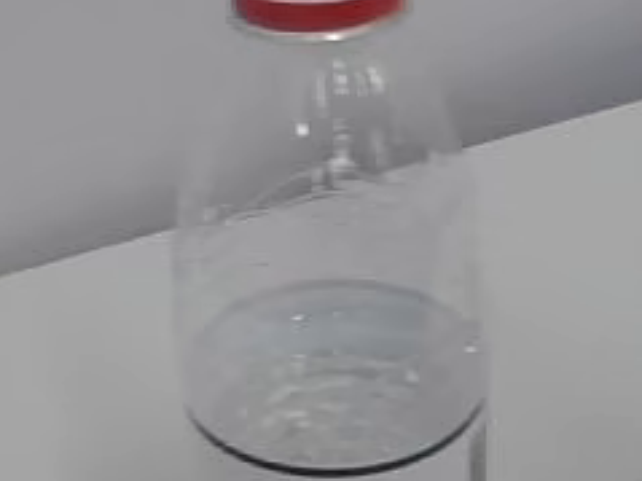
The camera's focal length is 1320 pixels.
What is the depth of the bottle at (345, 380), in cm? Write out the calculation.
Actual size: about 5.6 cm
Opposite edges: (184, 392), (487, 371)
Size in pixels = sqrt((487 - 184)^2 + (392 - 371)^2) = 304 px
Distance = focal length * actual size / size in pixels = 1320 * 5.6 / 304 = 24.3 cm
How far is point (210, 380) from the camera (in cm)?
23.4
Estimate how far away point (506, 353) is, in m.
0.450
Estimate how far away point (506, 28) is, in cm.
60.5
